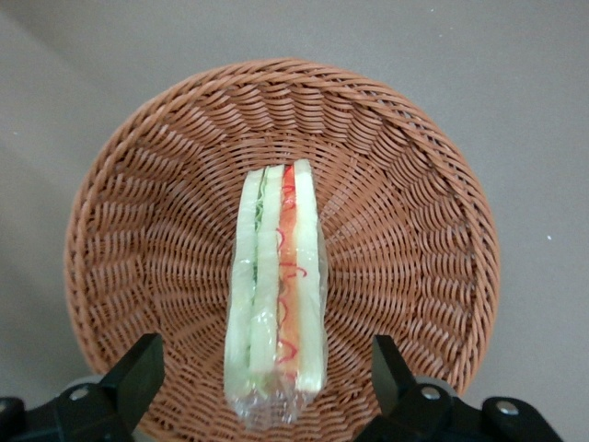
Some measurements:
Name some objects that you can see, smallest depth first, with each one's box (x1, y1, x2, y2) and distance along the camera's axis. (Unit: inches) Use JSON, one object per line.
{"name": "wrapped sandwich", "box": [225, 160, 328, 429], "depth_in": 6.7}
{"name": "brown wicker basket", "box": [65, 59, 499, 441], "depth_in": 10.8}

